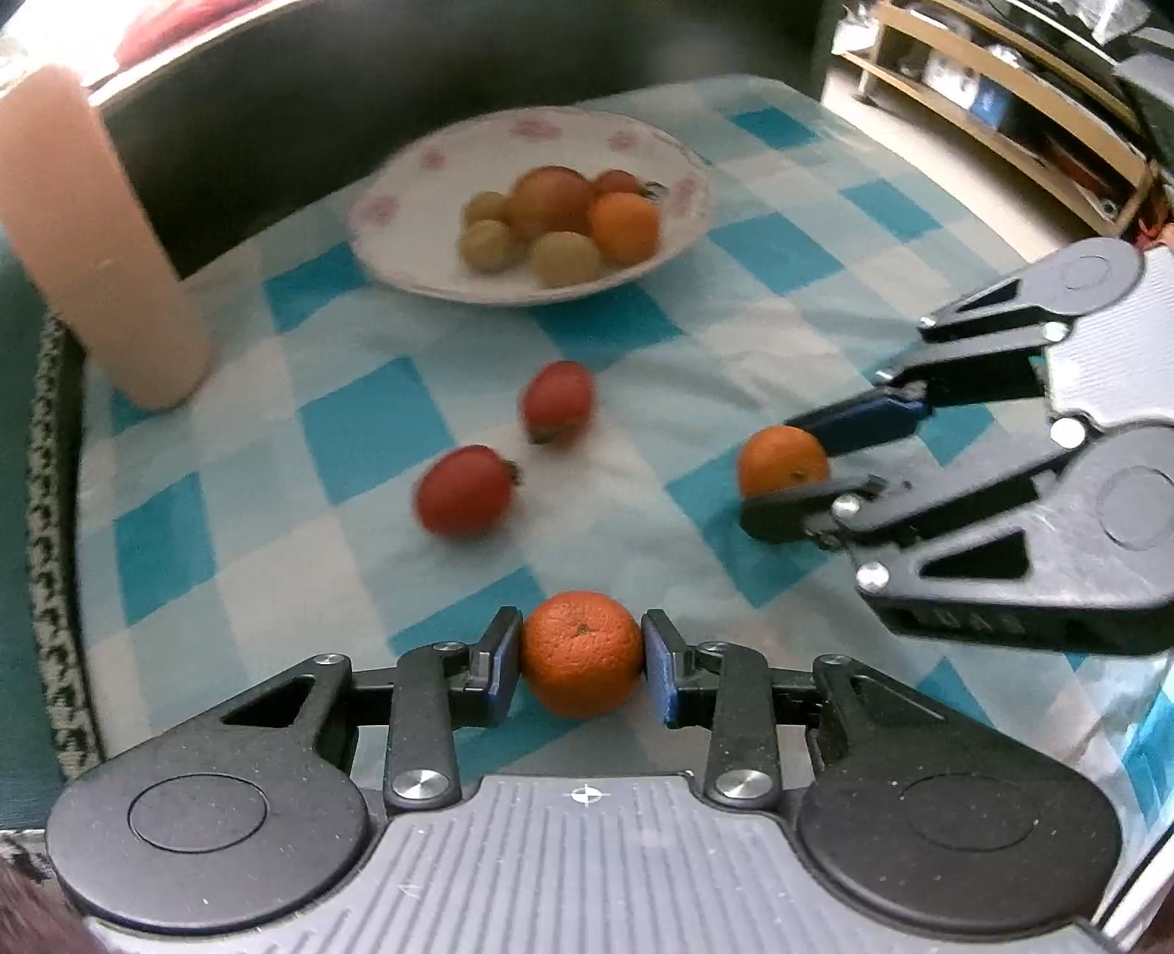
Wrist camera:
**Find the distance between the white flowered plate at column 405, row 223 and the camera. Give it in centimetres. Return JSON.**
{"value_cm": 25.2}

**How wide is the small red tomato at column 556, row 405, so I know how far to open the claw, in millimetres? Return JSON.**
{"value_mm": 27}

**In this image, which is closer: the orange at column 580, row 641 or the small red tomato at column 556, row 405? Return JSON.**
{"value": "orange"}

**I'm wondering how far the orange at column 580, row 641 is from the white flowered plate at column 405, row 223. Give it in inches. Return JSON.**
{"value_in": 9.2}

